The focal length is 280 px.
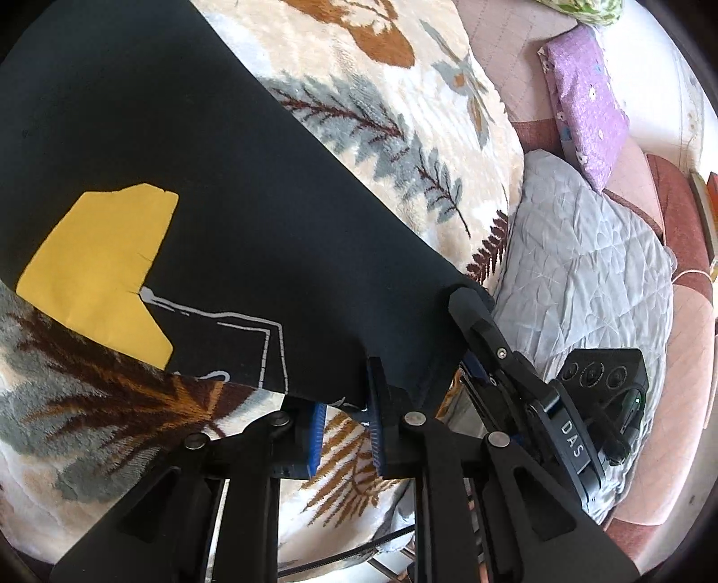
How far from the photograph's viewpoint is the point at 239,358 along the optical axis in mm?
100

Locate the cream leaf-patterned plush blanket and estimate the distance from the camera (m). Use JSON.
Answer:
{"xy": [386, 90], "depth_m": 0.146}

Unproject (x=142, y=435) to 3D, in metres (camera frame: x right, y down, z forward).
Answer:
(-0.088, 0.061, 0.084)

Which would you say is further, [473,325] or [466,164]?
[466,164]

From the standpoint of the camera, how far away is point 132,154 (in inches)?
2.52

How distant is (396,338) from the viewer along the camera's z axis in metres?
0.133

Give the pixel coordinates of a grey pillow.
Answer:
[584, 251]

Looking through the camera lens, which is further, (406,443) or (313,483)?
(313,483)

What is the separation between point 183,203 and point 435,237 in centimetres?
17.5

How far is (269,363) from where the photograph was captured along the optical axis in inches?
4.09

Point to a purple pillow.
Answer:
[584, 103]

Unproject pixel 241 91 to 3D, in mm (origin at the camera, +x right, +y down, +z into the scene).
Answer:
(-40, -78, 80)

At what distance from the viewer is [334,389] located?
112mm

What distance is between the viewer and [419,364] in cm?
13.8

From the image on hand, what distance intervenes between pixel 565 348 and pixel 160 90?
0.383 meters

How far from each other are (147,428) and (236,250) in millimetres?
87

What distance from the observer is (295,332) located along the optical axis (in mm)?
110

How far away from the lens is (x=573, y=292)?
0.248 metres

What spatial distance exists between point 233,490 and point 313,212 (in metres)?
0.098

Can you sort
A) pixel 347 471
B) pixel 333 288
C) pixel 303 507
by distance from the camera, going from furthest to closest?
pixel 347 471 > pixel 303 507 > pixel 333 288
